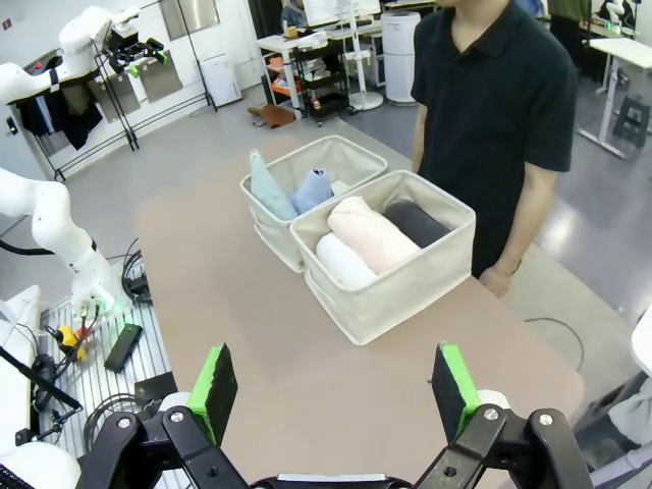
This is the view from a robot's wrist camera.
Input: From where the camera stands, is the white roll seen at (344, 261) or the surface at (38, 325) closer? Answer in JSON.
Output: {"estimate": "white roll seen at (344, 261)"}
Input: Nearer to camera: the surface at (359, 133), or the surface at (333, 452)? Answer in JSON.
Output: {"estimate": "surface at (333, 452)"}
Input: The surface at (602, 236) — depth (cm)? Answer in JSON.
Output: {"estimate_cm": 177.9}
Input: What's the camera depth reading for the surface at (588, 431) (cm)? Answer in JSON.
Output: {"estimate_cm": 95.4}
